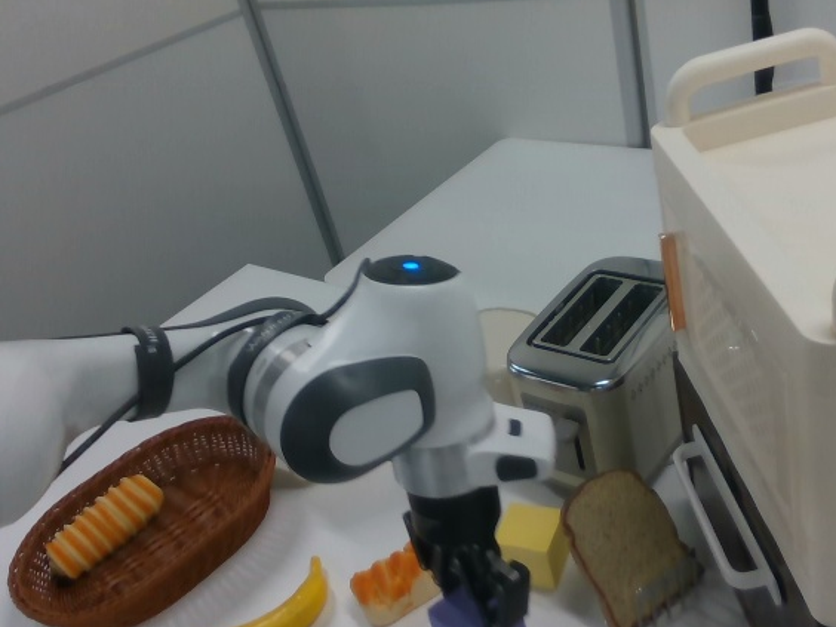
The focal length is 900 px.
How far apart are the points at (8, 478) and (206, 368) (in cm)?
19.7
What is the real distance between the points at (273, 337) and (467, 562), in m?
0.253
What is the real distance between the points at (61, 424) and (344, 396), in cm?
16.8
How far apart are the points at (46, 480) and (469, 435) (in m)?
0.288
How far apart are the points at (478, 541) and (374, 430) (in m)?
0.169
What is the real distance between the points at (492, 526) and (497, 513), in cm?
1.1
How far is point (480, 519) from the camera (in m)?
0.709
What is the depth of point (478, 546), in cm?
71.6
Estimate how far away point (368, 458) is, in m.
0.604
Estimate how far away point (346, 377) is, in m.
0.592
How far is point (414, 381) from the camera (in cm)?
61.1
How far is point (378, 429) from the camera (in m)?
0.602
